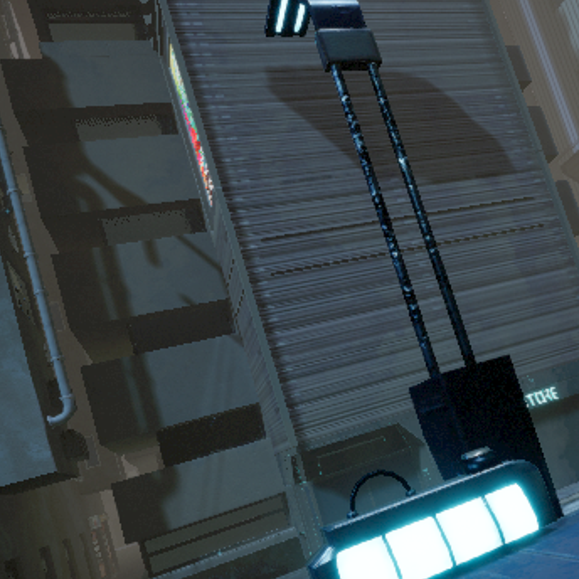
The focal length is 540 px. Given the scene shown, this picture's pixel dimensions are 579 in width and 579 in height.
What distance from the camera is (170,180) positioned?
1636 cm

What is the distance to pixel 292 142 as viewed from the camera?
13966 millimetres

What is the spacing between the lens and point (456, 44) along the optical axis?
53.1 feet

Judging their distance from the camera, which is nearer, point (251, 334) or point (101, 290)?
point (251, 334)

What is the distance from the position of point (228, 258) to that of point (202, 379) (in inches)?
127

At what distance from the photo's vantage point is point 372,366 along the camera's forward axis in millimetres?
12274

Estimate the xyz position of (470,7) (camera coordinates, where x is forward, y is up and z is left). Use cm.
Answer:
(1679, 805, -541)

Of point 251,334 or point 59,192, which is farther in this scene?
point 59,192

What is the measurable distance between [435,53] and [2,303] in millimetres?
12739

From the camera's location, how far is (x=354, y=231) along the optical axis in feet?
44.1

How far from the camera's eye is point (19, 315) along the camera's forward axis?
1321cm

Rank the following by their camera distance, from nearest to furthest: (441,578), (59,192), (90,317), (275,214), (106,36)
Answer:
(441,578) < (275,214) < (90,317) < (59,192) < (106,36)

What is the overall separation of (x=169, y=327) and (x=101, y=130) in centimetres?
596

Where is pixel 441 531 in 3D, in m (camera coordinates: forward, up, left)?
(2.39, -1.17, -0.74)

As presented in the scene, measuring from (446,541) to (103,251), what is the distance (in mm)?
14179

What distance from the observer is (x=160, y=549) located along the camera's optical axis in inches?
517

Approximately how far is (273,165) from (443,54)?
6.36 m

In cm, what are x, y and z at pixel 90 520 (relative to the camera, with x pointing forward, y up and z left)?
(2229, -965, 814)

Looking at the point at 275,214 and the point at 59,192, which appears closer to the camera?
the point at 275,214

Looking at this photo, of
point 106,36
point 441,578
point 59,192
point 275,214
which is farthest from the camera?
point 106,36

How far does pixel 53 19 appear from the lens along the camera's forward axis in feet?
58.7

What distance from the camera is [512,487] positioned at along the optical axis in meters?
2.56

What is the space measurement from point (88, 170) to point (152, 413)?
22.1ft
